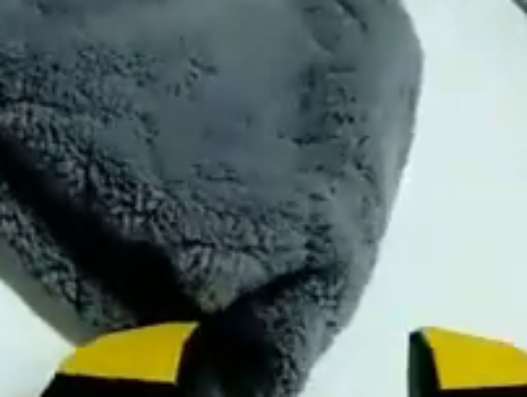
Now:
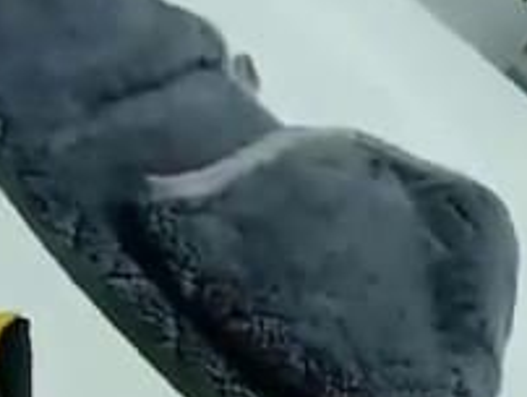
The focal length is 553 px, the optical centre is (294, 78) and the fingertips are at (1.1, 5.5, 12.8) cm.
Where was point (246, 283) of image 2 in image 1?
[19, 61]
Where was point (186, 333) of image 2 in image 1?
out of view
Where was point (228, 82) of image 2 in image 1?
out of view
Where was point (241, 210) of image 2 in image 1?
out of view
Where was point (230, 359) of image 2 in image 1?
out of view
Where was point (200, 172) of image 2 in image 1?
out of view
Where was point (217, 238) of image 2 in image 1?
out of view
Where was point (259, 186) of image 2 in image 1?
out of view
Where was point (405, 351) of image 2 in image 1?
[238, 165]
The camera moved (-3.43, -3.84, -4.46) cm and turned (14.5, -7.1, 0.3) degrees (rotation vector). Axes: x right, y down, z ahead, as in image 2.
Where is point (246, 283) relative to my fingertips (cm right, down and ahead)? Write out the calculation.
In image 1: (19, 61)
Lens distortion: too large to triangulate
Estimated depth ≈ 16.8 cm
Right of the camera ≈ -1.5 cm
Down from the camera ≈ 6.6 cm
From the fingertips = (right, down, depth) - fingertips = (-1.5, 6.6, 16.8) - (1.1, 5.5, 12.8) = (-2.6, 1.1, 4.0) cm
Would the fingertips close on that exact spot? no
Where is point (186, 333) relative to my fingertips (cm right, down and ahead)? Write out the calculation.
In image 1: out of view, so can't triangulate
Estimated depth ≈ 15.9 cm
Right of the camera ≈ -3.4 cm
Down from the camera ≈ 8.0 cm
From the fingertips = (right, down, depth) - fingertips = (-3.4, 8.0, 15.9) - (1.1, 5.5, 12.8) = (-4.5, 2.5, 3.1) cm
Would the fingertips close on that exact spot? no
